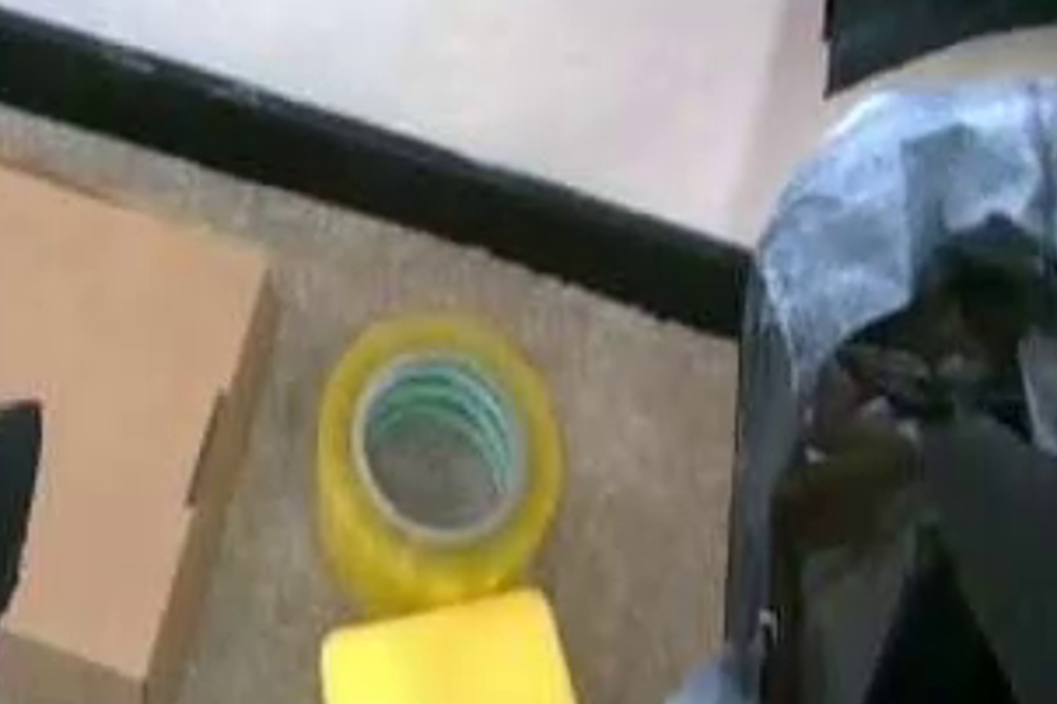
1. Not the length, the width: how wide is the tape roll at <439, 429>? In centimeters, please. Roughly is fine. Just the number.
12
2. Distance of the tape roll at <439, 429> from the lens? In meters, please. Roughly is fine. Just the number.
0.59
